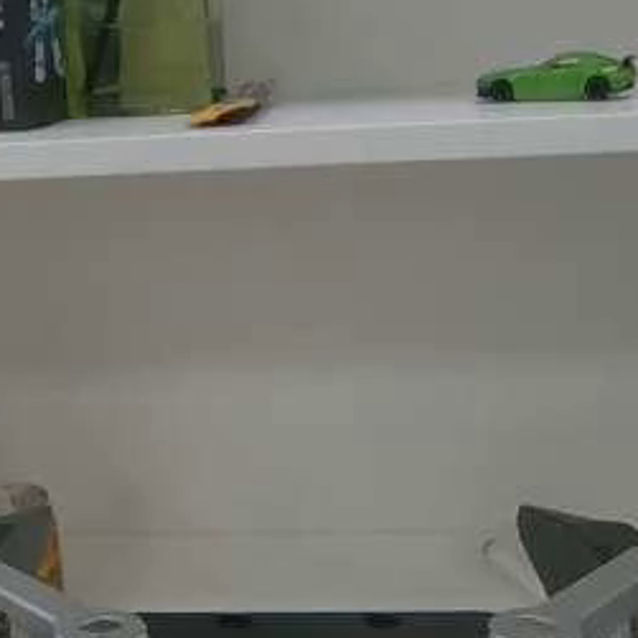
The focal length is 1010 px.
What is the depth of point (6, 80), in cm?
53.5
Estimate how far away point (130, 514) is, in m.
0.807
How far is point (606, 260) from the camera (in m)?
0.717
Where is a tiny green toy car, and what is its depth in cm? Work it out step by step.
Pixel: (573, 77)
Edges: (484, 76), (634, 76)
Apparent span = 634 - 484 = 150 px
True span ≈ 7.6 cm
Distance = focal length * true span / apparent span = 1010 * 7.6 / 150 = 51.2 cm
